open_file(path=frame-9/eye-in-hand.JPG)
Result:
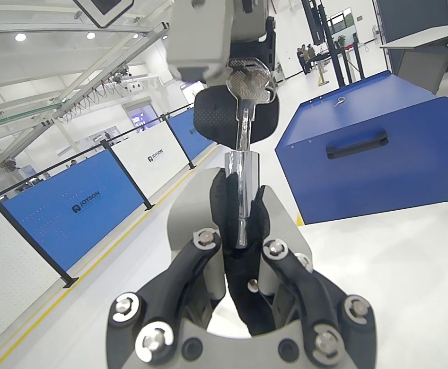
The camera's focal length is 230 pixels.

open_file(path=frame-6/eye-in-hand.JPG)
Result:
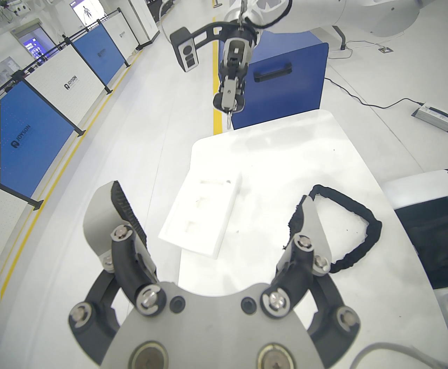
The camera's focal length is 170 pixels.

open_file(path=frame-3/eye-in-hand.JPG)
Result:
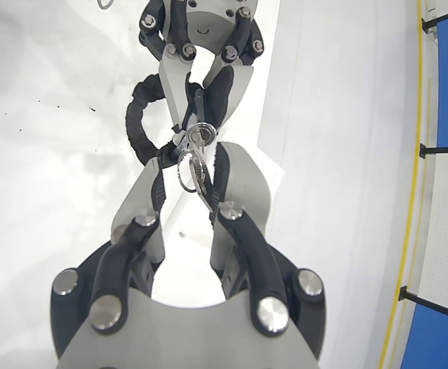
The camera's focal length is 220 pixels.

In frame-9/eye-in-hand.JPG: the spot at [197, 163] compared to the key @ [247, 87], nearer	The key @ [247, 87].
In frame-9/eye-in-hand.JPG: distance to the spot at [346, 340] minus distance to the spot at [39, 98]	-554 centimeters.
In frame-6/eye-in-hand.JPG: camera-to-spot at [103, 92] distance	353 centimeters.
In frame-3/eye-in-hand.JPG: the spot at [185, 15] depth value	13 centimeters.
